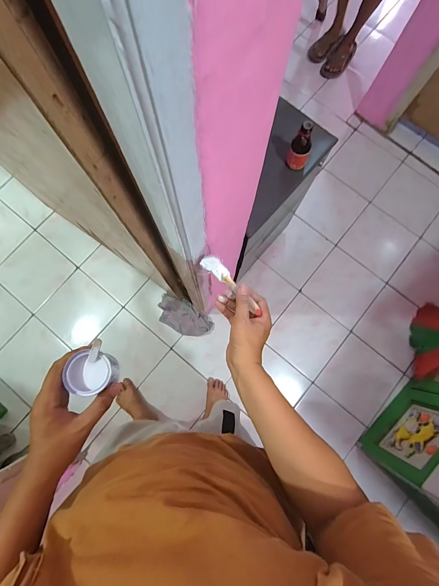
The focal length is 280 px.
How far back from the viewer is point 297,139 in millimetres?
737

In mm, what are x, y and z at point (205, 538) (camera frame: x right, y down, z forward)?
(-12, 214, 242)

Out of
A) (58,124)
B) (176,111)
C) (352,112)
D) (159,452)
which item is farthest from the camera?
(352,112)

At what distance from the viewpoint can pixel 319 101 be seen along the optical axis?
1578mm

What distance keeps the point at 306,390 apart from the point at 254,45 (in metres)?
1.289

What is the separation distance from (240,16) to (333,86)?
1772 millimetres

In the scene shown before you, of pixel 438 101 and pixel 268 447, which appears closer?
pixel 268 447

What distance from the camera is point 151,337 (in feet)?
4.328

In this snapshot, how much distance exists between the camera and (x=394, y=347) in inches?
52.78

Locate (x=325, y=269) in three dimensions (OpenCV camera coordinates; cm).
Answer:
(52.5, -11.1, 142.6)

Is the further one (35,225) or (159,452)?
(35,225)

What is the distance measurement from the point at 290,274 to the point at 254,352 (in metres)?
1.035

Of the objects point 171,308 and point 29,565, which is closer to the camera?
point 29,565

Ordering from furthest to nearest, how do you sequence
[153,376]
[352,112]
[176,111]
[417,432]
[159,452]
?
[352,112] → [153,376] → [417,432] → [159,452] → [176,111]

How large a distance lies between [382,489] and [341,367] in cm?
51.7

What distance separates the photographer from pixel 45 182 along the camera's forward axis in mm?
1383

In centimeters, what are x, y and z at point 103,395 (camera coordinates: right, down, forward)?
(-14.6, 12.9, 35.2)

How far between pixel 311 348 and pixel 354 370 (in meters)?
0.210

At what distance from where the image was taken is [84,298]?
1356 millimetres

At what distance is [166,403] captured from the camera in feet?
4.158

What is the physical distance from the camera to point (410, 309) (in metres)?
1.346

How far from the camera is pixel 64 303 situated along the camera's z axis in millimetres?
1350

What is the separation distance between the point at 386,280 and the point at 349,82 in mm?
1115
